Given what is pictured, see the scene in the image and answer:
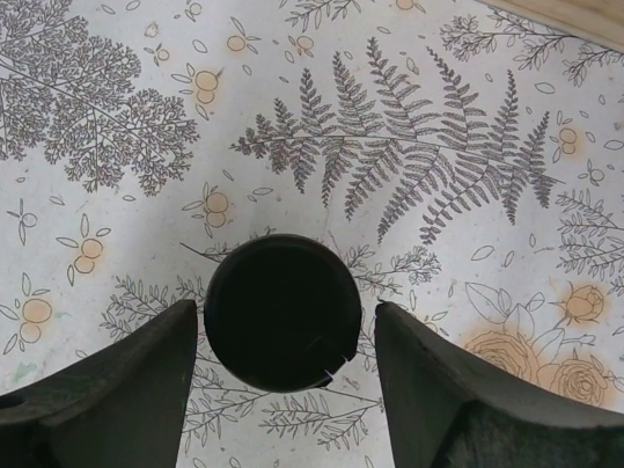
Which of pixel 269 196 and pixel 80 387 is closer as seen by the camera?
pixel 80 387

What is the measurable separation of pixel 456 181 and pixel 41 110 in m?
0.20

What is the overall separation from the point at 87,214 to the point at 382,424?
6.51 inches

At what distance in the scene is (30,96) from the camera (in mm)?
230

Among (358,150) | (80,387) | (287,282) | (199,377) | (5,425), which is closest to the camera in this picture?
(5,425)

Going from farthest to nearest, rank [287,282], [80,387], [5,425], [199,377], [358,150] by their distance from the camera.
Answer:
[358,150] → [199,377] → [287,282] → [80,387] → [5,425]

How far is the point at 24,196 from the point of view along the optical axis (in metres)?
0.22

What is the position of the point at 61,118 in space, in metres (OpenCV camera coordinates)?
(-0.117, -0.054, 0.231)

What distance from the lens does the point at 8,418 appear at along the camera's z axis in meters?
0.06

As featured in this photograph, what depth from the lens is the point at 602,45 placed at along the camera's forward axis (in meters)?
0.27

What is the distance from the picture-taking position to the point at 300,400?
0.22 meters

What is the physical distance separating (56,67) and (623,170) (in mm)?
282

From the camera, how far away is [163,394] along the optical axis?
0.346ft

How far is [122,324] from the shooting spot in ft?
0.72

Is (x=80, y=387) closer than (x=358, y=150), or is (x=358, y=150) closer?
(x=80, y=387)

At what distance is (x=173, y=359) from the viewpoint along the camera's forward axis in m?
0.12

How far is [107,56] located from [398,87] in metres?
0.14

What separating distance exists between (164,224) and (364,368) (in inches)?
4.46

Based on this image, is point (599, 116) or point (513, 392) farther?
point (599, 116)

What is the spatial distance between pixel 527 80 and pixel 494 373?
8.28 inches

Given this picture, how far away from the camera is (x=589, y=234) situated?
0.826ft

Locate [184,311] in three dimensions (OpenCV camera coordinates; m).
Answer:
(-0.034, 0.021, 0.131)

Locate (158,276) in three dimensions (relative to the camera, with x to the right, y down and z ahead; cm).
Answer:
(-7.0, 1.9, 22.5)
